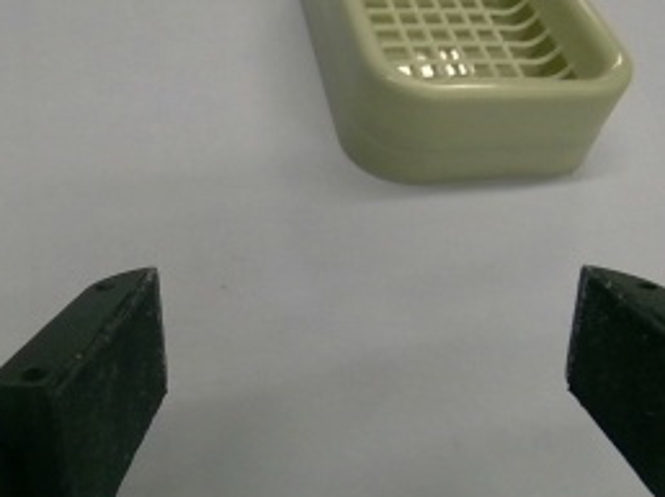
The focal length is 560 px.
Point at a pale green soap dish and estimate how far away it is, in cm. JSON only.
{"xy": [475, 63], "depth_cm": 18.6}
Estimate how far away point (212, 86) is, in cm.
19.2
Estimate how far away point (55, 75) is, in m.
0.187
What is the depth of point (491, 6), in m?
0.211
